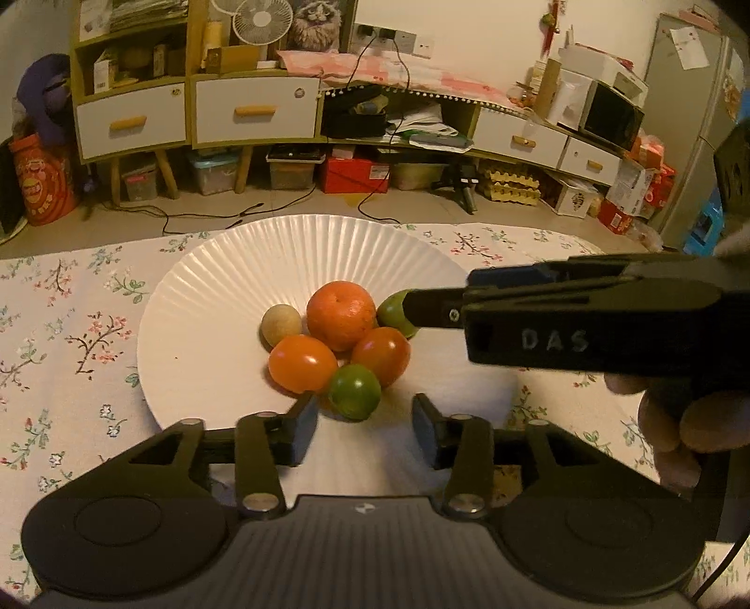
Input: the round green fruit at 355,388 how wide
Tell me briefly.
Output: Looks like 25 millimetres.
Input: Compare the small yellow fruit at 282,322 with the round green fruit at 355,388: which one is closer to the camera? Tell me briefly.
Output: The nearer one is the round green fruit.
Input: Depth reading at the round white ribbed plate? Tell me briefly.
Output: About 173 millimetres from the camera.
